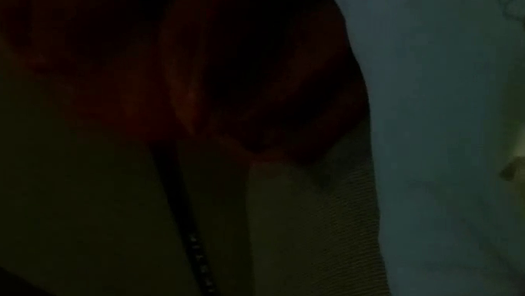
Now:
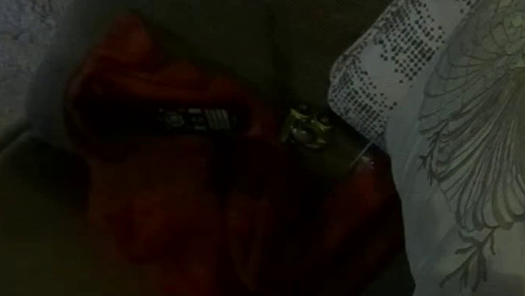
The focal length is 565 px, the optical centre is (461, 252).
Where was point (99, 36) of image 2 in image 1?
out of view
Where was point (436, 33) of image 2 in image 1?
out of view
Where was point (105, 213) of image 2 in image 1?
out of view
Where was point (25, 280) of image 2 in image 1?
out of view
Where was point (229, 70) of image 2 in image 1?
out of view
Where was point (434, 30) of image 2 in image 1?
out of view
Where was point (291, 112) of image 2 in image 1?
out of view
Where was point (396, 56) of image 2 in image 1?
out of view
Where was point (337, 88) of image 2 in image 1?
out of view
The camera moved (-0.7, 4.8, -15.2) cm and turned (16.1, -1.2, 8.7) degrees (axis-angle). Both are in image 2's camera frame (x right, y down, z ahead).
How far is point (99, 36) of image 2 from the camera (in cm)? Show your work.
Same point in image 1: out of view, so can't triangulate
Depth: about 83.3 cm
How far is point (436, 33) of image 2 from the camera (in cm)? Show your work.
Same point in image 1: out of view, so can't triangulate
Depth: about 68.5 cm
